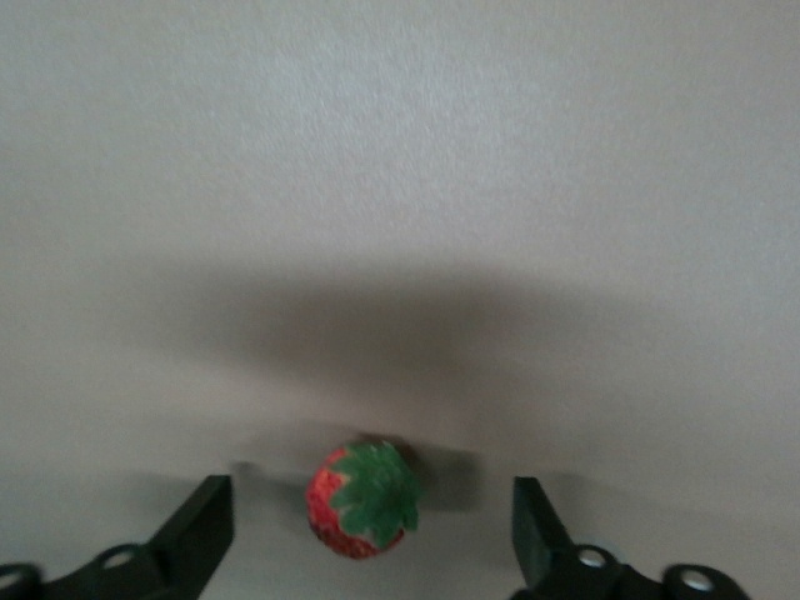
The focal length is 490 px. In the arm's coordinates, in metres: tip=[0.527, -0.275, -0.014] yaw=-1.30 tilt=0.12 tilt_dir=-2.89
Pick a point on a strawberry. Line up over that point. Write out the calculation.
Strawberry: pixel (364, 499)
Going straight down, the gripper lands at: (373, 488)
Offset right in the image ~ 0.000 m
Offset up in the image ~ 0.014 m (as if seen from straight overhead; perspective puts the point's pixel below the landing spot)
Image right, in the arm's axes = (cos(yaw), sin(yaw)) = (cos(-1.30), sin(-1.30)) = (0.267, -0.964)
Image up, in the arm's axes = (-sin(yaw), cos(yaw)) = (0.964, 0.267)
Move = offset right * image right + offset up * image up = 0.000 * (0.267, -0.964) + 0.014 * (0.964, 0.267) = (0.013, 0.004) m
Goal = tip + move = (0.527, -0.275) + (0.013, 0.004) = (0.540, -0.271) m
Length of the move = sqrt(0.013**2 + 0.004**2) = 0.014 m
Lined up before the move (within 0.02 m)? 0.014 < 0.02, so yes
